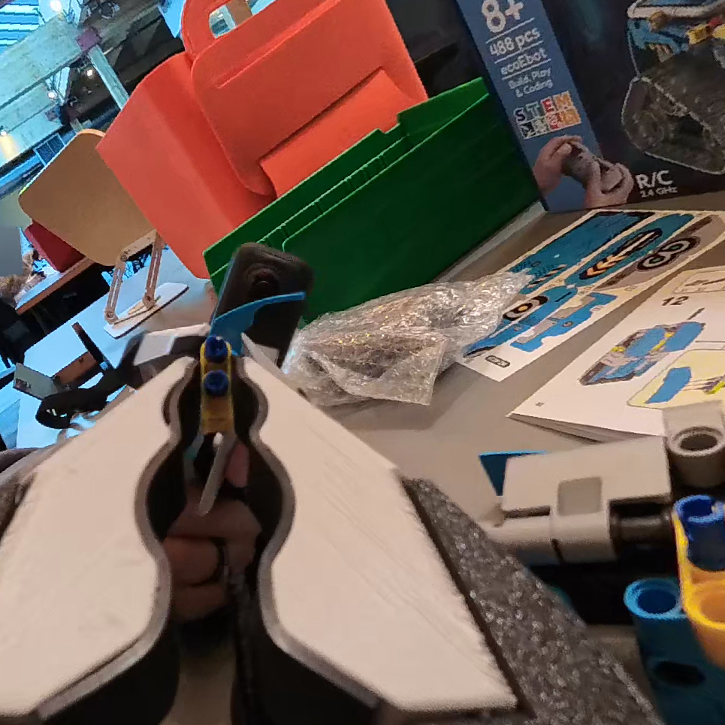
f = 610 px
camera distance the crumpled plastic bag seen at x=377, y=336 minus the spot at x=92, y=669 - 32.3 centimeters
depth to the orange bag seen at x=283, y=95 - 67.0 centimeters
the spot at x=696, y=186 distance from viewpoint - 45.5 centimeters
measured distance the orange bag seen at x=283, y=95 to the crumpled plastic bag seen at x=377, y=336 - 40.4 centimeters
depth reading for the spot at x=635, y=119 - 44.9 centimeters
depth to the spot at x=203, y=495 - 20.6 centimeters
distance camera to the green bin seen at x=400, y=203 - 51.0 centimeters
